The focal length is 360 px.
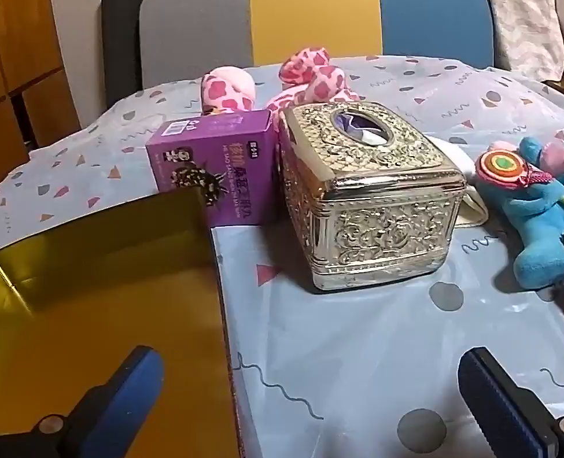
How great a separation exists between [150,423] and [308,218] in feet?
0.586

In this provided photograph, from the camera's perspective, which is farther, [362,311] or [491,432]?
[362,311]

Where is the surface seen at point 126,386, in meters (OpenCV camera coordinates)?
(-0.044, 0.043, 0.086)

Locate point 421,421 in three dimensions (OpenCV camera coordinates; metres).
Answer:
(0.082, 0.115, 0.177)

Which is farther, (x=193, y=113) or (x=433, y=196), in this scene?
(x=193, y=113)

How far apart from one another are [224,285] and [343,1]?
91.4 centimetres

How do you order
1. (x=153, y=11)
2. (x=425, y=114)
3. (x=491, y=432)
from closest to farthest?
(x=491, y=432)
(x=425, y=114)
(x=153, y=11)

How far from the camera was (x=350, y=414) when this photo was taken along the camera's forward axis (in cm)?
18.9

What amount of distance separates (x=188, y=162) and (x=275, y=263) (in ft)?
0.400

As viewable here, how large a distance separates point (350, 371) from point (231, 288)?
0.399ft

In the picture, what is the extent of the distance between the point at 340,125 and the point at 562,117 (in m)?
0.578

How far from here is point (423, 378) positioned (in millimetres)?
201

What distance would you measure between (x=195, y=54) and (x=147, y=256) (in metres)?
0.835

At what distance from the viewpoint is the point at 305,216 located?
25.4cm

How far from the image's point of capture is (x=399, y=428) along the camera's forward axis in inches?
6.95

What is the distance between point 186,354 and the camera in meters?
0.241

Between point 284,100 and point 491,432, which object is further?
point 284,100

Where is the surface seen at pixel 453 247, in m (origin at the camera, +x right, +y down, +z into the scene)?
(0.159, 0.017, 0.303)

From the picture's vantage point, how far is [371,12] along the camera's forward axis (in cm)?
85.1

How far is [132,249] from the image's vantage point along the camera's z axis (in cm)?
34.3

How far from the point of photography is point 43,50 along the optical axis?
1.043 meters

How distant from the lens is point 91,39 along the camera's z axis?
1.148 m

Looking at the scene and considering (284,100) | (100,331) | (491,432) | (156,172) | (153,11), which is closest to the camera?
(491,432)
